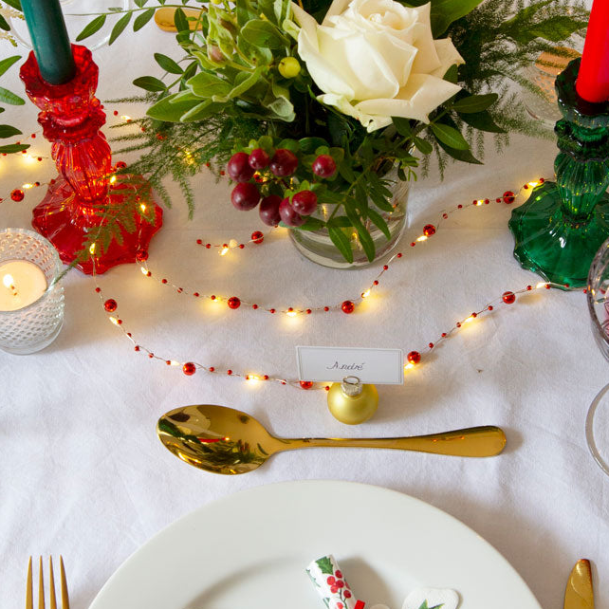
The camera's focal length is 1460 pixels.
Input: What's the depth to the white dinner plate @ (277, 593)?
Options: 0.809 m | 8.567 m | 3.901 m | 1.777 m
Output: 0.809 m
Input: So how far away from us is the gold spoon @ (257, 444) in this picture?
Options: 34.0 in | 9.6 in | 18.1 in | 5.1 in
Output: 34.0 in
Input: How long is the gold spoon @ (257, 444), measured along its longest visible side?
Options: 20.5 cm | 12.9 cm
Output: 20.5 cm
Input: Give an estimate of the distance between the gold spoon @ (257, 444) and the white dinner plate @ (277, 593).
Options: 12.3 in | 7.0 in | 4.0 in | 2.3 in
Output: 4.0 in
